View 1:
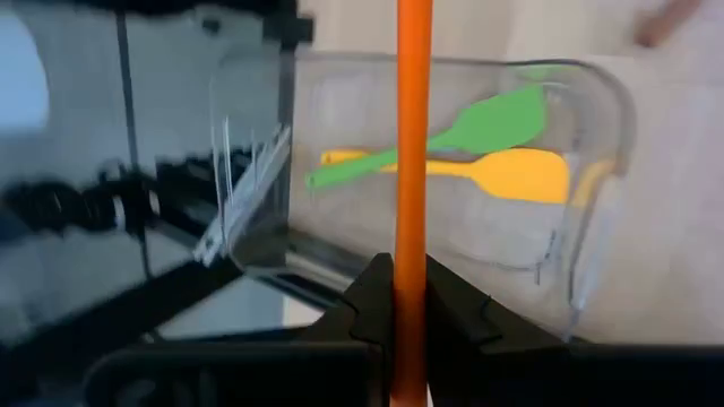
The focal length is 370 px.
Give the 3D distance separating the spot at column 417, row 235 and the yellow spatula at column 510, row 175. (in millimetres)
221mm
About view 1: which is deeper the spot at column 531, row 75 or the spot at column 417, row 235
the spot at column 531, row 75
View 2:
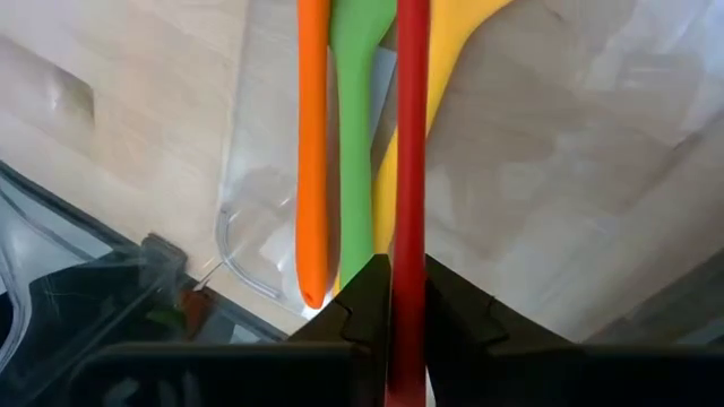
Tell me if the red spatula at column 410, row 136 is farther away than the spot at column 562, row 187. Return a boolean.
false
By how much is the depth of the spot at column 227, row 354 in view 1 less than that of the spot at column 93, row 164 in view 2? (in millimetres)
168mm
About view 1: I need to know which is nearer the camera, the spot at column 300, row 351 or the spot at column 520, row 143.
the spot at column 300, row 351
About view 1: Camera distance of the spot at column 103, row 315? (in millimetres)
243mm
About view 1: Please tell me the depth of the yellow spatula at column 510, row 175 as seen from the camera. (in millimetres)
274mm
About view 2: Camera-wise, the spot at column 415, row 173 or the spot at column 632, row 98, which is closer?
the spot at column 415, row 173
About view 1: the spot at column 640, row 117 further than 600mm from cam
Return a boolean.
false
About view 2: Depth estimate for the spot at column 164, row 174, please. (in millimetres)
186mm
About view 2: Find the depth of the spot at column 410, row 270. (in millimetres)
76mm
